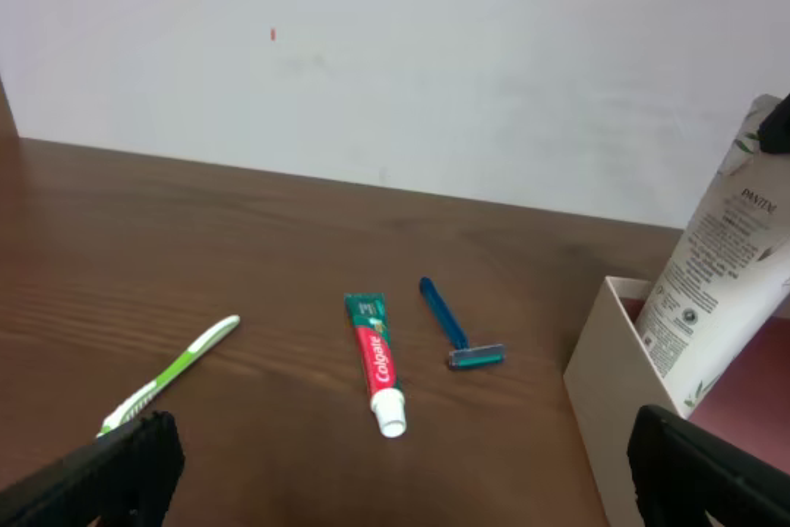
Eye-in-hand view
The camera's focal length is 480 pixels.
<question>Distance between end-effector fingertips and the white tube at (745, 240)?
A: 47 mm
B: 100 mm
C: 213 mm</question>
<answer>C</answer>
